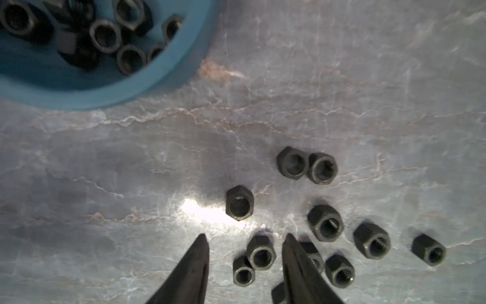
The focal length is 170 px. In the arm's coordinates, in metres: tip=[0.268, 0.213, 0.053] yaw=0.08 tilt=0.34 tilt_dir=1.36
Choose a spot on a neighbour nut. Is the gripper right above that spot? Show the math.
Neighbour nut: pixel (244, 274)
Spot straight below the gripper: (239, 215)
Gap right in the image ≈ 0.005 m
Gap up in the image ≈ -0.054 m
Image right, in the arm's axes = (cos(yaw), sin(yaw)) = (cos(0.08), sin(0.08)) = (0.997, 0.080)
Image up, in the arm's axes = (-sin(yaw), cos(yaw)) = (-0.080, 0.997)
Move = gap right × image right + gap up × image up = 0.005 × (0.997, 0.080) + (-0.054) × (-0.080, 0.997) = (0.009, -0.053) m
Goal = tip + move = (0.268, 0.213) + (0.009, -0.053) = (0.277, 0.160) m
Distance to move = √(0.009² + (-0.053)²) = 0.054 m
Lined up (within 0.02 m)? 0.054 ≥ 0.02, so no
